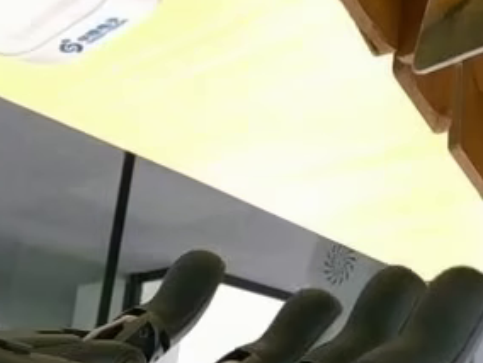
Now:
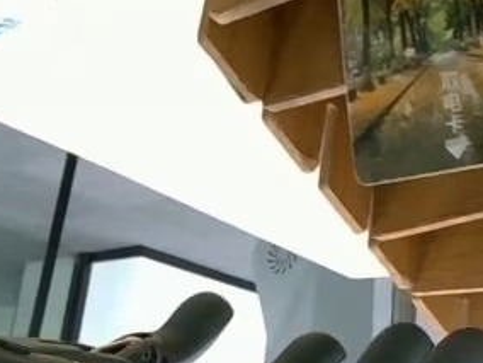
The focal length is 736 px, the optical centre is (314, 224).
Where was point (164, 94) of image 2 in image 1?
[251, 92]
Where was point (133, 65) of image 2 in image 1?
[223, 63]
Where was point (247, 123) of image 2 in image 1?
[333, 118]
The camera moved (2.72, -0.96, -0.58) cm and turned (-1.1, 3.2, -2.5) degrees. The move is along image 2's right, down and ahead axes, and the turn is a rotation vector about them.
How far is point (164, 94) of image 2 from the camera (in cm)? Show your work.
Same point in image 1: (251, 92)
Lens distortion: small
Corrected for the turn = (251, 92) rotated by (1.1, -3.2, 2.5) degrees = (215, 73)
Parallax in x = 215 - 164 = 51 px
Pixels from centre = 215 - 314 = -99 px
Depth = (focal length * move right - pixels from centre * move ahead) / parallax = (736 * 2.72 - (-99) * (-0.58)) / 51 = (2001.92 - 57.42) / 51 = 1944.5 / 51 = 38.1 cm
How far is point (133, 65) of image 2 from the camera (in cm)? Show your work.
Same point in image 1: (223, 63)
Lens distortion: small
Corrected for the turn = (223, 63) rotated by (1.1, -3.2, 2.5) degrees = (188, 42)
Parallax in x = 188 - 133 = 55 px
Pixels from centre = 188 - 314 = -126 px
Depth = (focal length * move right - pixels from centre * move ahead) / parallax = (736 * 2.72 - (-126) * (-0.58)) / 55 = (2001.92 - 73.08) / 55 = 1928.84 / 55 = 35.1 cm
